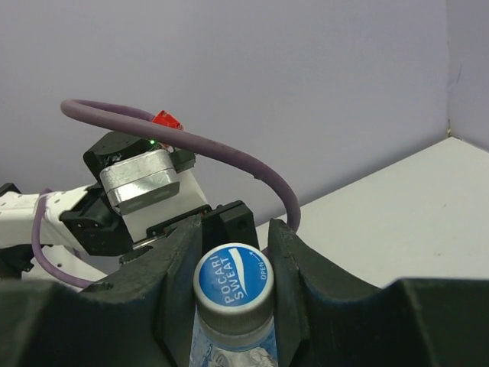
Measure the gap from the fingertips to the blue-labelled bottle at (233, 336). Give it in meters. Digits only.
Answer:
0.05
